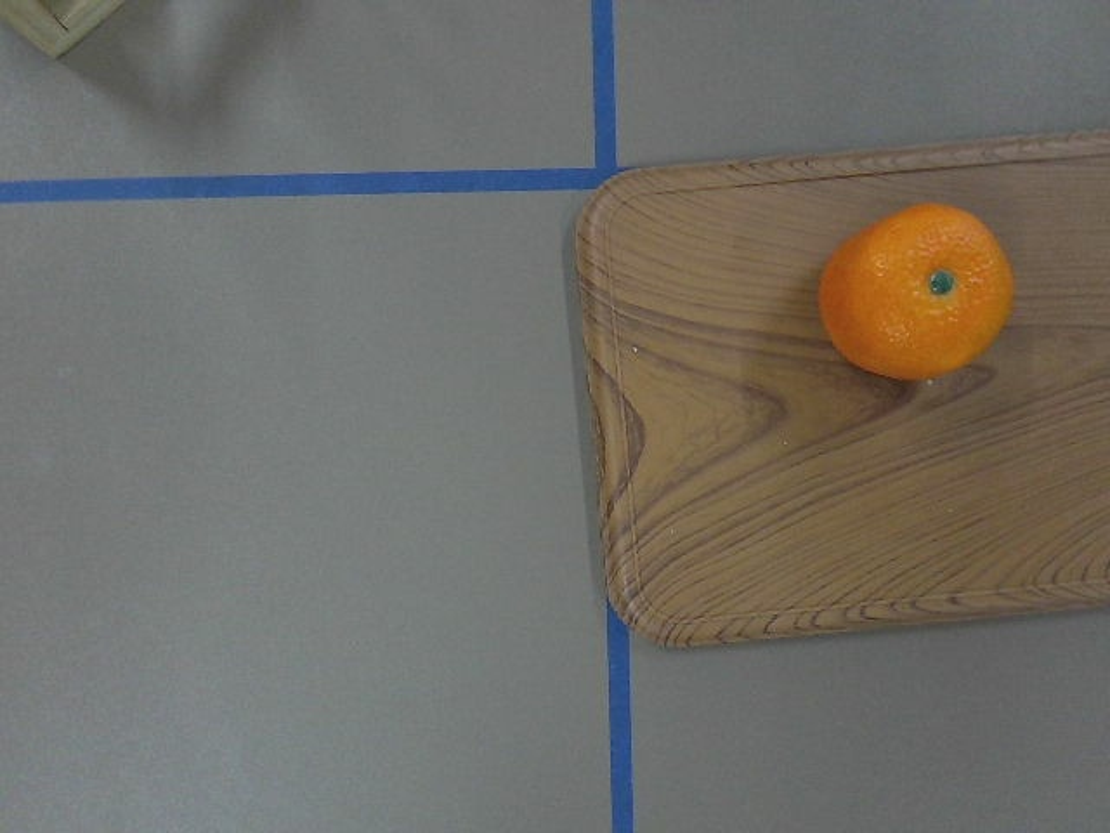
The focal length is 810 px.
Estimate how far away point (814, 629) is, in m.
0.359
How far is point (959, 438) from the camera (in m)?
0.360
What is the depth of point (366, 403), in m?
0.371
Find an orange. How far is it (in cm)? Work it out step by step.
Pixel: (914, 294)
Endpoints: (874, 224), (960, 367)
Size in the image = √((960 - 874)² + (367 - 224)²) = 167 px
Actual size ≈ 6.6 cm
Distance = focal length · actual size / size in the image = 810 · 6.6 / 167 = 32.0 cm
